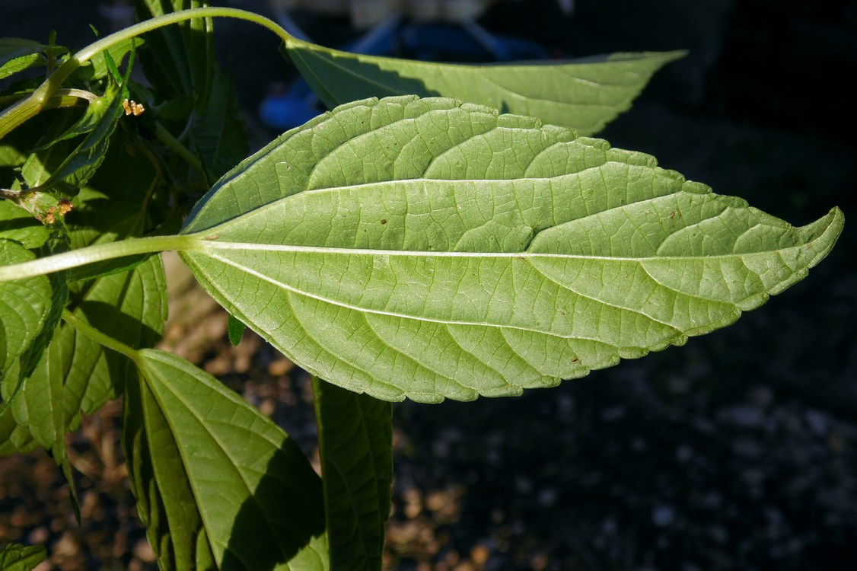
### Quick sanity check: the large green leaf at (476, 251) more than 0.3 metres out from the camera? Yes or no?
no

### How far does the green stem at (99, 335) lie from the point of view of this shot (m)?
That's 0.209 metres.

### Which object, the spot at pixel (683, 260) or the spot at pixel (568, 72), has more distance to the camera?
The spot at pixel (568, 72) is further away.

### The spot at pixel (19, 305) — depth (m)?
It's about 0.187 metres away.

### I want to know how far the spot at pixel (162, 80) is from the camera. Report lengths in m.
I'd say 0.235 metres.

### Distance, the spot at pixel (568, 72) to the large green leaf at (476, 251) (m)?
0.067 metres or so.

